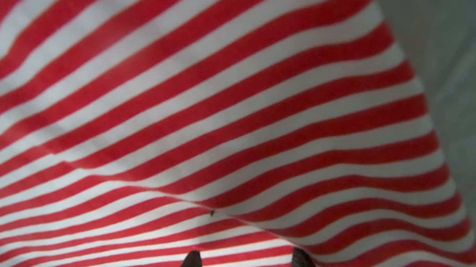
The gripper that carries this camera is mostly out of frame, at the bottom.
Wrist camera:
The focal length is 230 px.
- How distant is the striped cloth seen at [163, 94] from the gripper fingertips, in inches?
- 2.7 inches.
